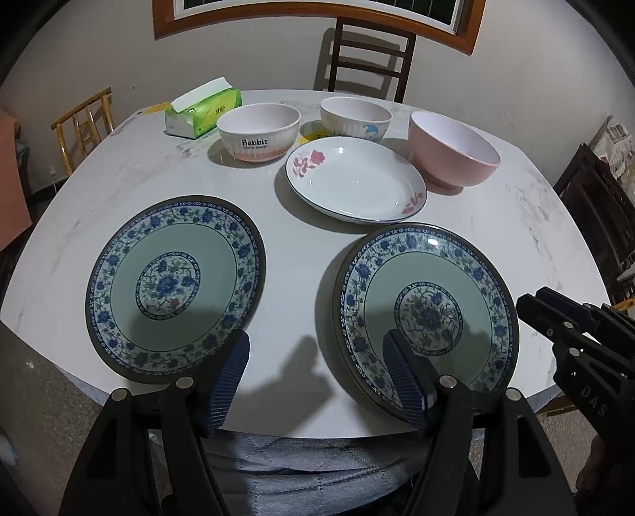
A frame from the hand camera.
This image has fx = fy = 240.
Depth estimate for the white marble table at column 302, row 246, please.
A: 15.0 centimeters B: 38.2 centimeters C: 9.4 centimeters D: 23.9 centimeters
D
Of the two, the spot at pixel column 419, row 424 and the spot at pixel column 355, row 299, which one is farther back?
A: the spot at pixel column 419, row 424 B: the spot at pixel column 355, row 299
B
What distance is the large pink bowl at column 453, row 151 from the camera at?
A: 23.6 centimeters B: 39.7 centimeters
A
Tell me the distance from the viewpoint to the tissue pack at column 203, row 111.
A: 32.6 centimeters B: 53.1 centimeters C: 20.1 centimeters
A
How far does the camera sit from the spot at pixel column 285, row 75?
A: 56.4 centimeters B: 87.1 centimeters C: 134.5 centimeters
B
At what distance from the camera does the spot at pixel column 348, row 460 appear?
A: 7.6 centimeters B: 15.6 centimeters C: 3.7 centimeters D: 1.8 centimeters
B
